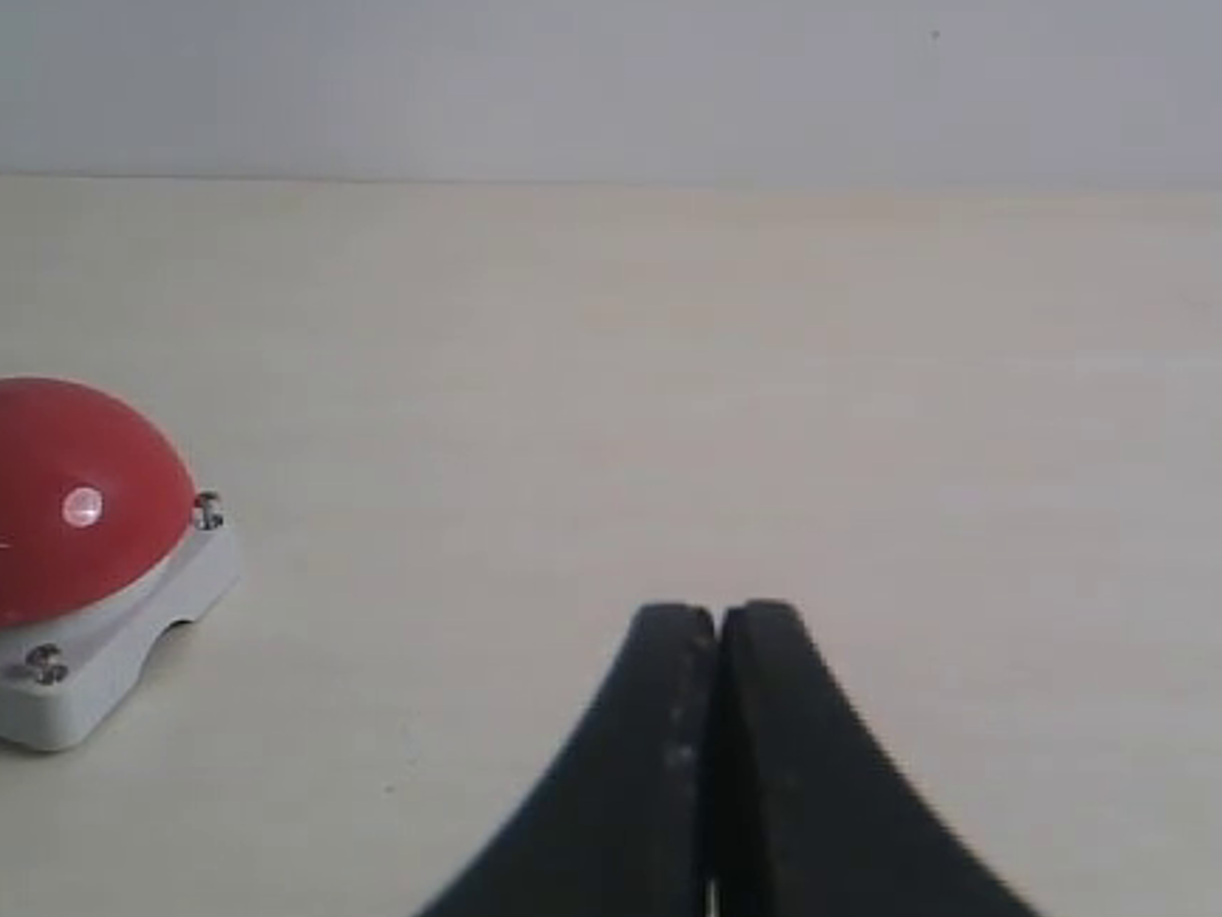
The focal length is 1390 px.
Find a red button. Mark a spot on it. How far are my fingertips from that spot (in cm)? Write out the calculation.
Where the fingertips would meet: pixel (728, 704), depth ≈ 12.0 cm
Red button: pixel (21, 498), depth ≈ 34.7 cm
Ahead = object depth - fingertip depth = 34.7 - 12.0 = 22.7 cm
Right of the fingertips ≈ -17.2 cm
Down from the fingertips ≈ 1.2 cm
Straight-line distance = √(ahead² + right² + down²) = √(22.7² + (-17.2)² + 1.2²) = 28.5 cm
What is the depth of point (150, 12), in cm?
64.9
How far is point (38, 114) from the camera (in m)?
0.684
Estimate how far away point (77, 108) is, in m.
0.682
